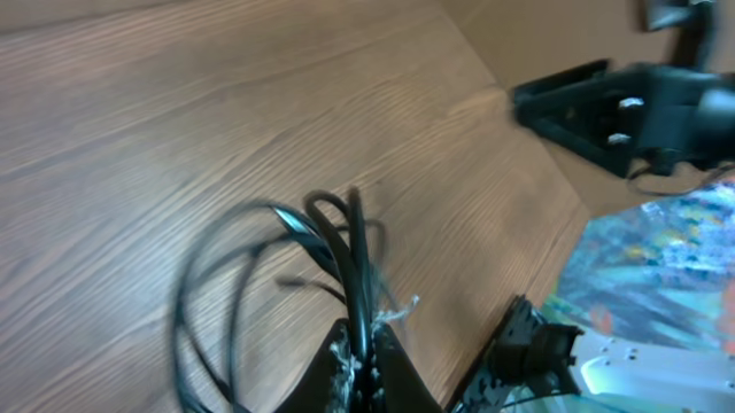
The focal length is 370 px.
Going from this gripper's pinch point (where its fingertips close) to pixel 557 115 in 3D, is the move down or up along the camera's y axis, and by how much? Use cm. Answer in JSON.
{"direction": "up", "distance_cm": 9.6}

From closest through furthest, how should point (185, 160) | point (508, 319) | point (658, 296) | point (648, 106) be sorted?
point (648, 106) < point (185, 160) < point (508, 319) < point (658, 296)

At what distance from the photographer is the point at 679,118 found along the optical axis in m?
0.23

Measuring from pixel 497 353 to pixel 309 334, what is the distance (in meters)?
0.30

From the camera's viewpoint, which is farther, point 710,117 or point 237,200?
point 237,200

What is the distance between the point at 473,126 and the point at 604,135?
2.022 feet

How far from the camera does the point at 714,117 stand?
0.23 meters

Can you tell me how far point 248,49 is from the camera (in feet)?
1.99

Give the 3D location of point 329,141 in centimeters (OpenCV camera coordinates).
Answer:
(-6.6, -11.0, 62.5)

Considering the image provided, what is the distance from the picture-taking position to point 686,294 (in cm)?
93.4

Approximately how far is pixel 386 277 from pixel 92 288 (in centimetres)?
38.0

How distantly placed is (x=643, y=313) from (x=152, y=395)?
1.19 metres

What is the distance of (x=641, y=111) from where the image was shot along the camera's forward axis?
0.22m

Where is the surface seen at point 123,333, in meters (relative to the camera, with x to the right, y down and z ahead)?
(-0.267, 0.137, 0.402)

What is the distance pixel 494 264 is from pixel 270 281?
437 millimetres

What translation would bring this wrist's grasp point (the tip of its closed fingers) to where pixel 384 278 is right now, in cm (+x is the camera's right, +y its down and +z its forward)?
(2.5, 7.8, 49.4)

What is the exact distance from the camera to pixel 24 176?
1.331ft

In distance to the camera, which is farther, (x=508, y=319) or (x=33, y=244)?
(x=508, y=319)

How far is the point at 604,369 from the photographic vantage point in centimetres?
43.8

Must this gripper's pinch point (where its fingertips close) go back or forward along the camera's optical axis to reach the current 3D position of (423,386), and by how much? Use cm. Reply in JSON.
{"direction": "back", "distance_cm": 3.3}

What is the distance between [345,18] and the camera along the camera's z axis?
0.75 meters

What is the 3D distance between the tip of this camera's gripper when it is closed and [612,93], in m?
0.23

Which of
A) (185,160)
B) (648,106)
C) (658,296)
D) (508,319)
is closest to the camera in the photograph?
(648,106)

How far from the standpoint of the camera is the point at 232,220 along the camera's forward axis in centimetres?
50.1

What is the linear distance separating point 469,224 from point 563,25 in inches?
19.37

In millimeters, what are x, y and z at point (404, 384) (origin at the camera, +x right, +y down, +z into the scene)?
(6, 29, 62)

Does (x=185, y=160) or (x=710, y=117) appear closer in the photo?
(x=710, y=117)
